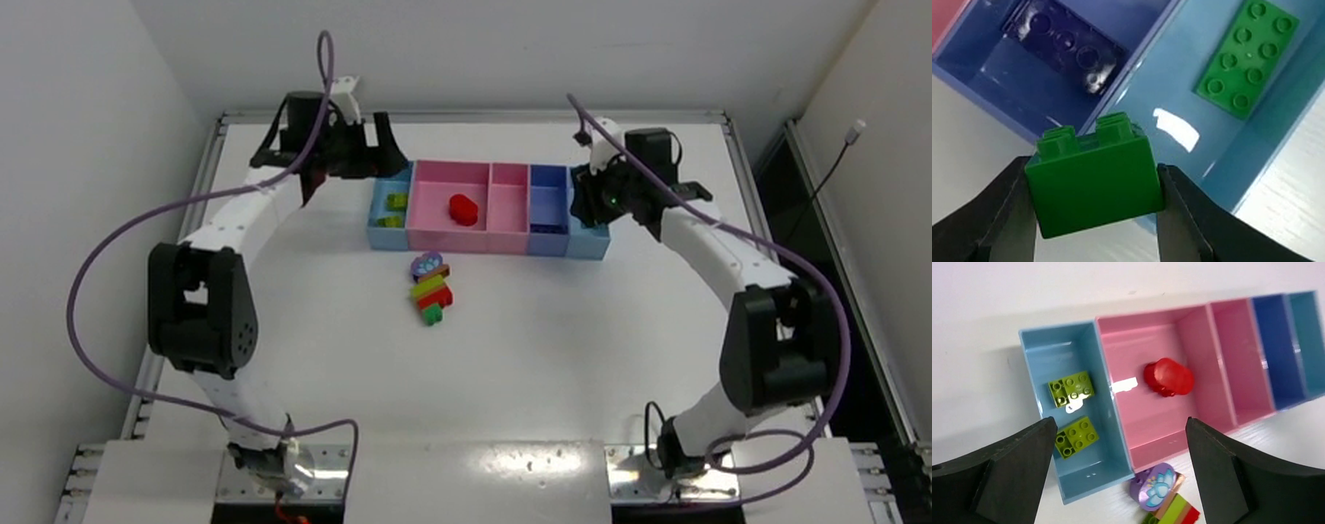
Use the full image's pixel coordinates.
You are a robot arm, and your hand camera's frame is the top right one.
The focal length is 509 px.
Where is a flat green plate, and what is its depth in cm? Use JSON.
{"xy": [1248, 57], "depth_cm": 27.4}
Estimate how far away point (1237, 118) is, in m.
0.28
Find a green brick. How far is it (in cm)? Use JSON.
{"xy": [1093, 178], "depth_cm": 12.4}
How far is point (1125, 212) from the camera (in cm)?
12.6
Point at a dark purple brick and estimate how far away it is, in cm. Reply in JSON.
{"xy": [1065, 43], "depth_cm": 28.1}
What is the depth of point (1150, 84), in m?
0.29
